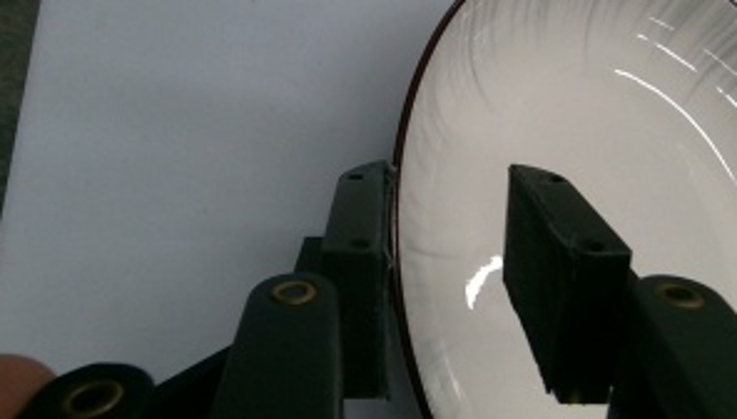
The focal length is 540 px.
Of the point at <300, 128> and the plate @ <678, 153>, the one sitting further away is the plate @ <678, 153>.
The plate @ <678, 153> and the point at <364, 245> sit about fifteen centimetres from each other.
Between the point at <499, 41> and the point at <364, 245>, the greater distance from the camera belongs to the point at <499, 41>.
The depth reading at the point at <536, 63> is fifteen centimetres.
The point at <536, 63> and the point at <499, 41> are two centimetres apart.
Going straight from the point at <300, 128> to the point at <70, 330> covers six centimetres.
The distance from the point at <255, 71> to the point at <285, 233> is four centimetres.
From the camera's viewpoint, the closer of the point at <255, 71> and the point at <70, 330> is the point at <70, 330>.
